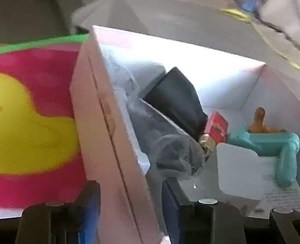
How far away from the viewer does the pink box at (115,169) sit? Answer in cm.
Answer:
18.8 centimetres
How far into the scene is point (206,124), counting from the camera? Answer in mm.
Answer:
295 millimetres
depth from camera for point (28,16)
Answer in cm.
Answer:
145.2 centimetres
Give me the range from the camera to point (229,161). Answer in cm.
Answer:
22.5 centimetres
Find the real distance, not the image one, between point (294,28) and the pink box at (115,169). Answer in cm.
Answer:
108.0 centimetres
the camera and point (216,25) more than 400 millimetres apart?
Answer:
Yes
